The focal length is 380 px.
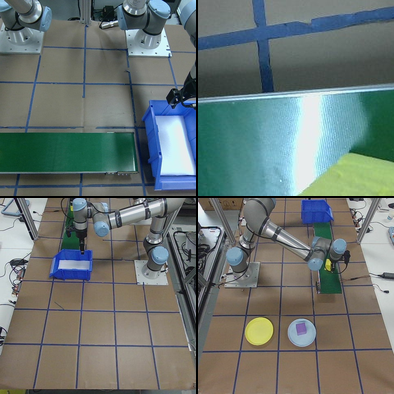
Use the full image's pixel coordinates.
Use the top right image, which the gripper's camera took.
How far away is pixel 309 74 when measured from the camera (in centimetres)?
26.5

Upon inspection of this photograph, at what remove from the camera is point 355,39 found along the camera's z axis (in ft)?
0.81

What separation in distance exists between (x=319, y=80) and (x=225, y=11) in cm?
9.3

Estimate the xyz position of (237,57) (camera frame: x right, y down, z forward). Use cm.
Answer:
(-4.5, -3.1, 29.2)

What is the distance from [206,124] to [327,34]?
0.10m

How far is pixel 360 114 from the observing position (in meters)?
0.18

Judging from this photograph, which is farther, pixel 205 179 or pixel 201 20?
pixel 201 20

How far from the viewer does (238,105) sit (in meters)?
0.21

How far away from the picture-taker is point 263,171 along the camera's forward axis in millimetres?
213

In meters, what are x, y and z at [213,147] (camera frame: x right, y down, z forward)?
(-0.048, 0.028, 0.227)

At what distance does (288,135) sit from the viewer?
0.662 feet

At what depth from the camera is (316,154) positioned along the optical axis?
19.6 centimetres

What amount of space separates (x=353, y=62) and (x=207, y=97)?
0.13m

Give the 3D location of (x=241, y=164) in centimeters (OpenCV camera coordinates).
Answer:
(-3.0, 3.7, 21.9)

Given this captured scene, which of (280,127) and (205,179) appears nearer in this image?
(280,127)

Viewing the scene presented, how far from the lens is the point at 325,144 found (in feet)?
0.63

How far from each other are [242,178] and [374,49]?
11.3 cm

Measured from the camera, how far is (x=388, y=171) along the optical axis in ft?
0.55

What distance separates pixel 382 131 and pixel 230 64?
155 mm

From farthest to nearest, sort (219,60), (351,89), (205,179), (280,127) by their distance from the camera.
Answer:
1. (219,60)
2. (205,179)
3. (280,127)
4. (351,89)

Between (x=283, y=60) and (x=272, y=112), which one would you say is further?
(x=283, y=60)

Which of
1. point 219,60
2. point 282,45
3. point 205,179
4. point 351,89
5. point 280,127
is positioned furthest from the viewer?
point 219,60

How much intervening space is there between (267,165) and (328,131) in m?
0.04
